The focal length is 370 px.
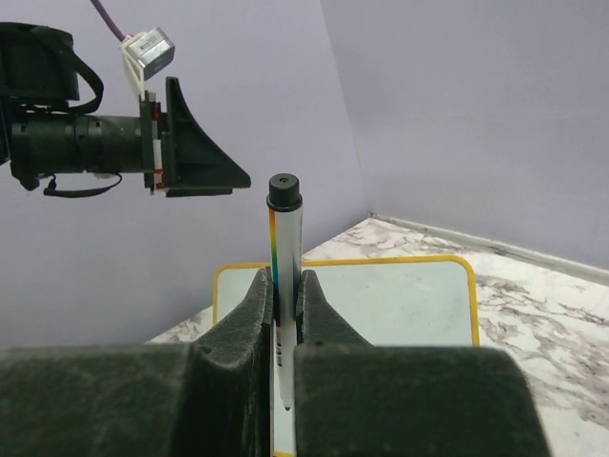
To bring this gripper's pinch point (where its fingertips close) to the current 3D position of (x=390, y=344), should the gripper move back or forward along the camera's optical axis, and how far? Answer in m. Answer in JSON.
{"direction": "forward", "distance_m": 0.216}

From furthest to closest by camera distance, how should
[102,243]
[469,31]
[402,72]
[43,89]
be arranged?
1. [402,72]
2. [102,243]
3. [469,31]
4. [43,89]

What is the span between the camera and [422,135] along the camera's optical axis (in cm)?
74.1

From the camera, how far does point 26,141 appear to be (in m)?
0.317

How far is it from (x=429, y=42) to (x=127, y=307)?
730 millimetres

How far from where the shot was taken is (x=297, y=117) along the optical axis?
32.33 inches

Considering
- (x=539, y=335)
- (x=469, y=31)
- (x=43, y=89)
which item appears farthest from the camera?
(x=469, y=31)

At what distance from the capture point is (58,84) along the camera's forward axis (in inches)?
12.77

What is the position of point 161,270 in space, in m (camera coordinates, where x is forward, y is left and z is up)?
(0.729, 0.286, -0.078)

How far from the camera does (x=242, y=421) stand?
6.3 centimetres

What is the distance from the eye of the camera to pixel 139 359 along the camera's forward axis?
34 millimetres

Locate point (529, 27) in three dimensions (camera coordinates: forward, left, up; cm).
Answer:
(50.3, -30.3, 27.9)

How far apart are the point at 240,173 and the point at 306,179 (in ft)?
1.656

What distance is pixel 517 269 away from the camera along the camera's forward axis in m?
0.607

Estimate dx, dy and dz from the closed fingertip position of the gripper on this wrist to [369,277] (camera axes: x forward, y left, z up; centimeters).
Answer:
(23.2, -6.9, -2.8)

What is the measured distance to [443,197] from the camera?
0.768m

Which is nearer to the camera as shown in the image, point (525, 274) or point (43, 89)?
point (43, 89)

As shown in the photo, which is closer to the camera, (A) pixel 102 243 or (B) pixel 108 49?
(B) pixel 108 49

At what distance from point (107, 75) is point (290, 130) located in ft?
1.193

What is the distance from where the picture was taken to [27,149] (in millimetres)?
319

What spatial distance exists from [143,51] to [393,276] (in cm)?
32.4

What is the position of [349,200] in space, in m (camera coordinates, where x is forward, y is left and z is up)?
(0.951, -0.107, 0.078)

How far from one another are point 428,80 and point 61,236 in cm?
69.9

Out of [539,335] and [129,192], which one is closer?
[539,335]

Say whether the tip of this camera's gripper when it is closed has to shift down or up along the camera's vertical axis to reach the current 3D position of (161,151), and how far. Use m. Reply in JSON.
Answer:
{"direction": "up", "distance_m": 0.095}

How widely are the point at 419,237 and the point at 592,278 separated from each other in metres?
0.309

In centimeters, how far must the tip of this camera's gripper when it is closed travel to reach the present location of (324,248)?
70.3
